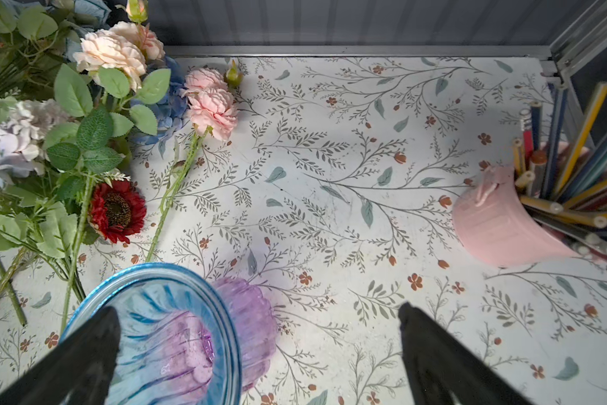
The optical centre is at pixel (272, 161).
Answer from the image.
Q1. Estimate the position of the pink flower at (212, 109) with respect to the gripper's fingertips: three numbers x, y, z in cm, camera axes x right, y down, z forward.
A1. -6.3, -11.3, 28.0

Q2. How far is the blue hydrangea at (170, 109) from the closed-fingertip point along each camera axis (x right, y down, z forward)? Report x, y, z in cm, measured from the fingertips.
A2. -13.4, -12.2, 33.2

